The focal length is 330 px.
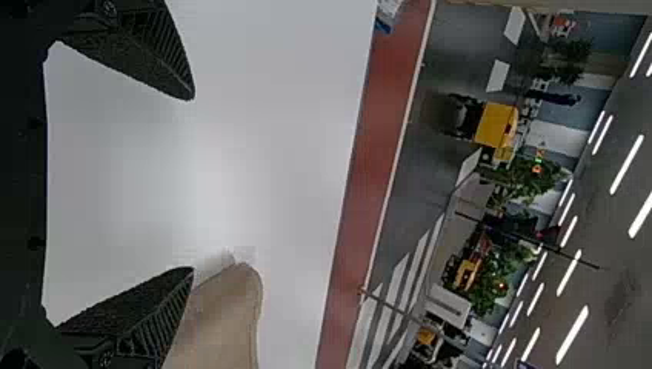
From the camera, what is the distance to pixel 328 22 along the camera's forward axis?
36.5 cm

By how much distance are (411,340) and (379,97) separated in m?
7.563

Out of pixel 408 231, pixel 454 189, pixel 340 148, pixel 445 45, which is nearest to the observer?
pixel 340 148

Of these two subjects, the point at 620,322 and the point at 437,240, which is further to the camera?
the point at 437,240

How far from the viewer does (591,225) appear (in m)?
7.487

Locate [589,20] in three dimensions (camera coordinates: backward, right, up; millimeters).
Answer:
(-11508, 9196, 5674)

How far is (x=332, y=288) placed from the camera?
2.967m

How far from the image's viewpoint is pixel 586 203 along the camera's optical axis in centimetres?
877.3

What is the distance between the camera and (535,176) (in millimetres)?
8128

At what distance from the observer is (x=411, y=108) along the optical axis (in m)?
3.101

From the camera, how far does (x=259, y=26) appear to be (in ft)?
0.964

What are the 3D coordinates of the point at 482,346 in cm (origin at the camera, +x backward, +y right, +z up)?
(-1363.6, 643.7, -676.4)

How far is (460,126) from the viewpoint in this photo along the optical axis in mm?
4661

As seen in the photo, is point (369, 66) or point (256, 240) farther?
point (369, 66)

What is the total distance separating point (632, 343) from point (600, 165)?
6968mm

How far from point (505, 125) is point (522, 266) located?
36.185ft

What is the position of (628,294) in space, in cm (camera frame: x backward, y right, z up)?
(-441.4, 403.8, -149.0)

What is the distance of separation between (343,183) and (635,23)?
50.780ft

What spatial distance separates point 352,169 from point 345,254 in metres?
0.866

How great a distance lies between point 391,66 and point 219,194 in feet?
7.747

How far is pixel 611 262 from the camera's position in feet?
17.832

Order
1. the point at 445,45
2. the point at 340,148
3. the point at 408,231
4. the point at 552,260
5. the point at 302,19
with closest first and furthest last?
1. the point at 302,19
2. the point at 340,148
3. the point at 445,45
4. the point at 408,231
5. the point at 552,260

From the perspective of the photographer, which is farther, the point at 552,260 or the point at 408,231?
the point at 552,260
